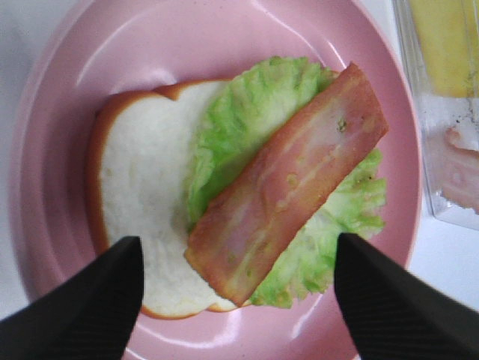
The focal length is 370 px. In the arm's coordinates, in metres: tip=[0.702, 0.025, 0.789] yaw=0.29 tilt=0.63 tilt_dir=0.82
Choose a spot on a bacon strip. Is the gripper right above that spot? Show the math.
Bacon strip: at (288, 190)
Spot straight below the gripper: (200, 241)
Error right in the picture ≈ 0.045 m
Error up in the picture ≈ 0.018 m
Picture right, in the arm's axes = (cos(yaw), sin(yaw)) = (cos(0.29), sin(0.29)) = (0.958, 0.286)
Picture up, in the arm's axes = (-sin(yaw), cos(yaw)) = (-0.286, 0.958)
Move = error right · picture right + error up · picture up = 0.045 · (0.958, 0.286) + 0.018 · (-0.286, 0.958) = (0.038, 0.030) m
New position = tip + move = (0.702, 0.025) + (0.038, 0.030) = (0.740, 0.055) m
Distance to move = √(0.038² + 0.030²) = 0.048 m
Lined up (within 0.02 m)? 0.048 ≥ 0.02, so no
